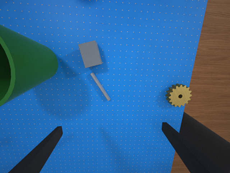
forward gap from the fingertips along the gripper's pointing direction to the gear: 2.7 in
fingertips to the block: 3.9 in
the driver bit L-R distance from jaws: left 0.8 in
the gear side-to-side offset relative to the gripper: right 4.3 in
the driver bit vert. offset from the gripper axis, wrist cam: up 1.0 in
